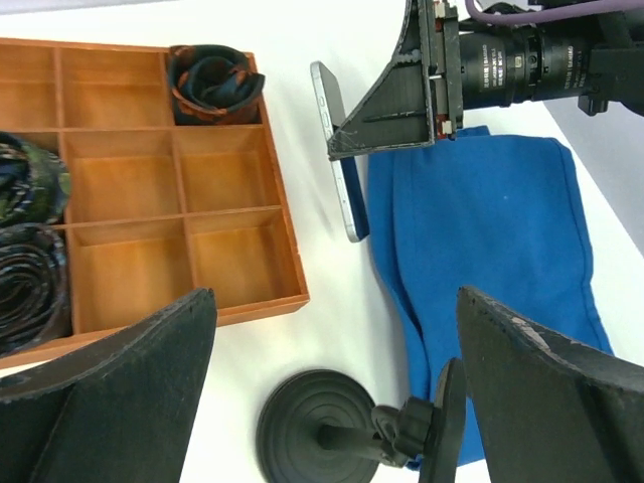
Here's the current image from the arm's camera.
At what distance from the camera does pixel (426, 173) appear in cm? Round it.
About 46cm

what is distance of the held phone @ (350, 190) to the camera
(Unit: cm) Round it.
About 34cm

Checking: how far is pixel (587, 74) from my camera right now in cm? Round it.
About 29cm

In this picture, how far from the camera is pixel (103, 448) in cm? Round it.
About 8cm

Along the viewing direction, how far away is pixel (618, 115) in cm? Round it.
About 62cm

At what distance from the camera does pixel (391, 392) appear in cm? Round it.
About 41cm

